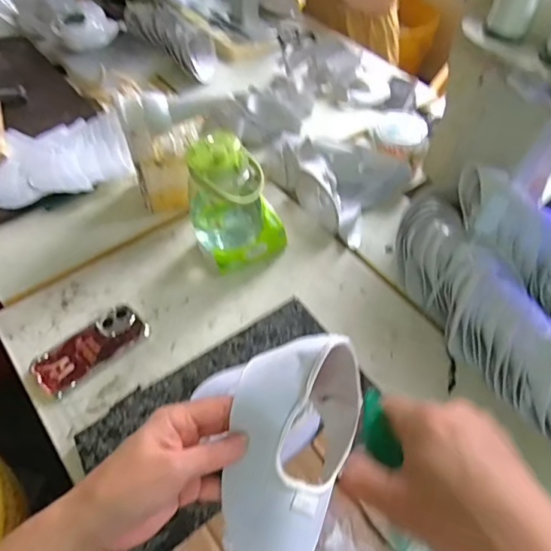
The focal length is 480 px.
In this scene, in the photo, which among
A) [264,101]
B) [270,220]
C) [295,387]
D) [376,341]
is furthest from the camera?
[264,101]

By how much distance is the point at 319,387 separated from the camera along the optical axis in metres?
0.41

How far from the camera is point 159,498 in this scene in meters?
0.32

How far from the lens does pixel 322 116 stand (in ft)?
3.68

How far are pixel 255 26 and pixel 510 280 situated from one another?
3.336 feet

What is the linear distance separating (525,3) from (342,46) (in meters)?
0.64

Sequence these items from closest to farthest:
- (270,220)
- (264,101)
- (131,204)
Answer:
(270,220), (131,204), (264,101)

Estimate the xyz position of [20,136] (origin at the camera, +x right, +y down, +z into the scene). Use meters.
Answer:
(-0.520, -0.285, 1.020)

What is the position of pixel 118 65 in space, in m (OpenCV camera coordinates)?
(-0.384, -0.517, 1.213)

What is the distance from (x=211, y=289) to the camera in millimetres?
813

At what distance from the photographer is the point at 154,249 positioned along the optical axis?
874 mm

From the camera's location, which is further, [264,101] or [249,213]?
[264,101]

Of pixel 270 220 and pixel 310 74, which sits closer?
pixel 270 220

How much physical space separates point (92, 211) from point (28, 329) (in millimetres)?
257

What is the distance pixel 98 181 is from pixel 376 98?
2.189 ft

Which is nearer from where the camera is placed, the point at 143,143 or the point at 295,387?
the point at 295,387

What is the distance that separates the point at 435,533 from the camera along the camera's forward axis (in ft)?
0.75

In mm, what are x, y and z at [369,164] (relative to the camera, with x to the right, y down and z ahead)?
(205, -238, 1017)

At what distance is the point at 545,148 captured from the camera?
0.77m

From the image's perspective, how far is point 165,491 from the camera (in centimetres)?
31.6

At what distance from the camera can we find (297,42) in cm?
131.6

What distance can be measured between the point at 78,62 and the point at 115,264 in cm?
66.1

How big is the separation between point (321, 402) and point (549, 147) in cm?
65.3
